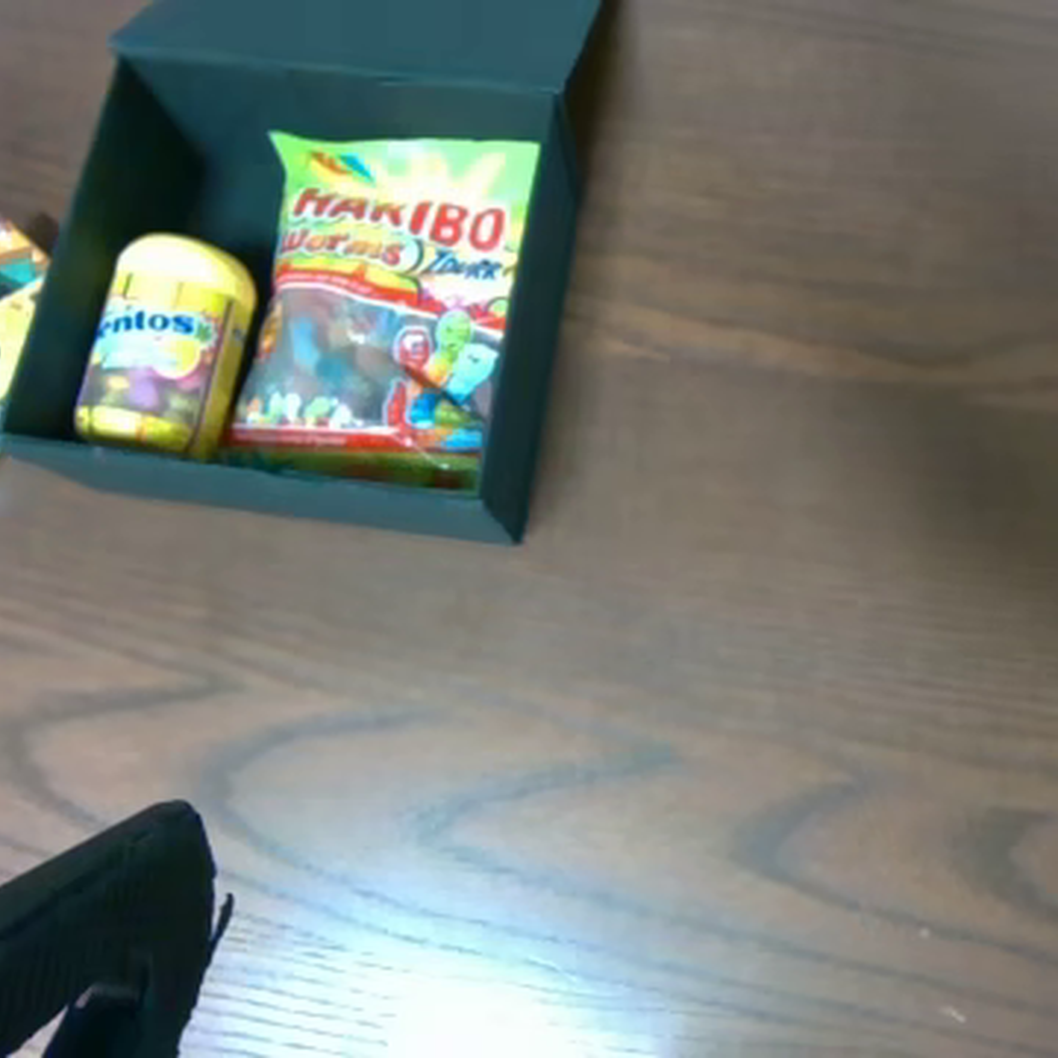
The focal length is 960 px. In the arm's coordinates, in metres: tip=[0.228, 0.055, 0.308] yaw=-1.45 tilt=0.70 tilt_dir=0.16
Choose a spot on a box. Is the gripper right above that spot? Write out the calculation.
Box: pixel (312, 69)
Going straight down, the gripper lands at: (686, 813)
Offset right in the picture ≈ -0.158 m
Offset up in the picture ≈ 0.301 m
Picture right, in the arm's axes = (cos(yaw), sin(yaw)) = (cos(-1.45), sin(-1.45)) = (0.121, -0.993)
Picture up, in the arm's axes = (-sin(yaw), cos(yaw)) = (0.993, 0.121)
Move = offset right × picture right + offset up × picture up = -0.158 × (0.121, -0.993) + 0.301 × (0.993, 0.121) = (0.280, 0.193) m
Goal = tip + move = (0.228, 0.055) + (0.280, 0.193) = (0.508, 0.248) m
Distance to move = √(0.280² + 0.193²) = 0.340 m
Lined up (within 0.02 m)? 0.340 ≥ 0.02, so no
